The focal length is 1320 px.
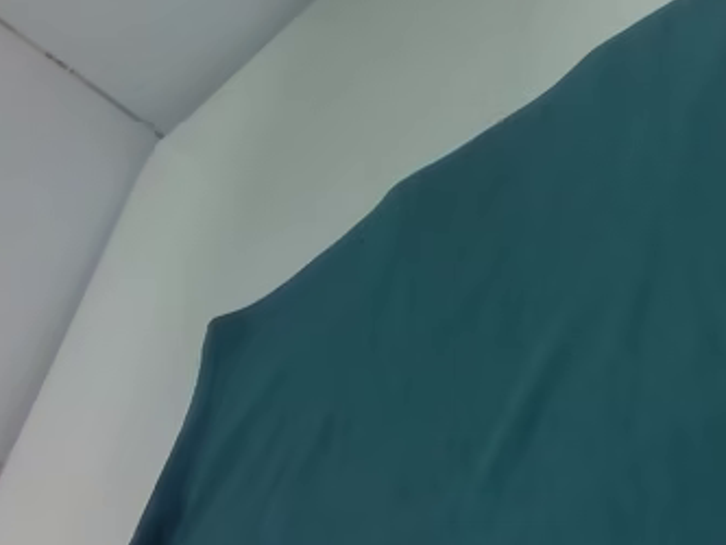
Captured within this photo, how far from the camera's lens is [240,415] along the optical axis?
0.724 meters

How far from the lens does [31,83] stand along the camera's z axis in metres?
1.228

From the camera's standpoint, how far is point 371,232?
0.722 meters

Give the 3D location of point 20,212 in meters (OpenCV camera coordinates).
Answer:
(-0.295, -0.053, 1.169)

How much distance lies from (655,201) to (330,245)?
0.289 metres

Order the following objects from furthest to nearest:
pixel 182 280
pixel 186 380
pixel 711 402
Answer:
pixel 182 280 > pixel 186 380 > pixel 711 402

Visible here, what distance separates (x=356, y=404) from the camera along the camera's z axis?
2.026 ft

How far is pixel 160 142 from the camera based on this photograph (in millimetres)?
1272

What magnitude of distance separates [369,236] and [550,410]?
0.259 metres

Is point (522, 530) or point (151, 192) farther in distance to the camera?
point (151, 192)

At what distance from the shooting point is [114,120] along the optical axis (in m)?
1.267

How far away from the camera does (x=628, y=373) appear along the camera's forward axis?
455mm

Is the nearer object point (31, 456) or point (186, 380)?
point (186, 380)

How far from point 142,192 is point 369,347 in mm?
615

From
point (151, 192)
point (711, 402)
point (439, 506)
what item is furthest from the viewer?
point (151, 192)

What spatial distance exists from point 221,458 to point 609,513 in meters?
0.328

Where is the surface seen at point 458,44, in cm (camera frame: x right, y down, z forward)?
(5.7, -13.7, 78.4)

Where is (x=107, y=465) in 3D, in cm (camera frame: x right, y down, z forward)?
(-16.2, 12.3, 86.1)

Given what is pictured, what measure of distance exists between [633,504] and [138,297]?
66.4cm

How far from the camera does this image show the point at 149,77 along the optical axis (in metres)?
1.244

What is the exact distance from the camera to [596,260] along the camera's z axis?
51.6cm

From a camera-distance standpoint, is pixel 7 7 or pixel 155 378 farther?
pixel 7 7

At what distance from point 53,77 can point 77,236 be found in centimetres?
16.0
